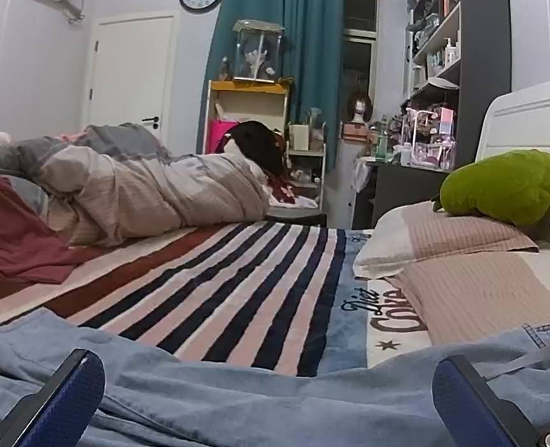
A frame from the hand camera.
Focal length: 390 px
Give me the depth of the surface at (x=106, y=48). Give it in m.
3.32 m
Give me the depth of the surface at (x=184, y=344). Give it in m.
0.54 m
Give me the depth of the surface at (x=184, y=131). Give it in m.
3.34 m
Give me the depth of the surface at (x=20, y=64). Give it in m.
2.50 m
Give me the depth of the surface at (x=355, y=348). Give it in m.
0.57 m
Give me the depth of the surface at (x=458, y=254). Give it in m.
0.84 m
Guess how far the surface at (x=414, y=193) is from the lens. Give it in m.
1.56 m
